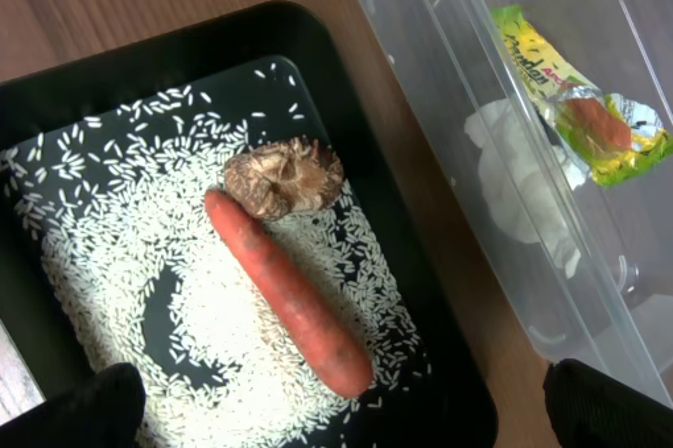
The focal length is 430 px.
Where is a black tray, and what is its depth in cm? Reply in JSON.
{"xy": [36, 103], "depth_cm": 19.5}
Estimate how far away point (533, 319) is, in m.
0.273
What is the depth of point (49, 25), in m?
0.218
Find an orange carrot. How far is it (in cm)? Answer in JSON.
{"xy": [335, 356], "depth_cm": 22.4}
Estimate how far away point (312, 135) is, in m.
0.255
